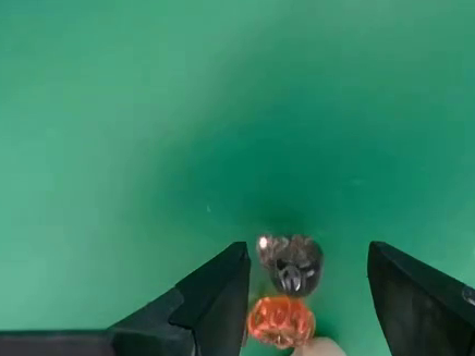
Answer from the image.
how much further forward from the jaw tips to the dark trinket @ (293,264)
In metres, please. 0.006 metres
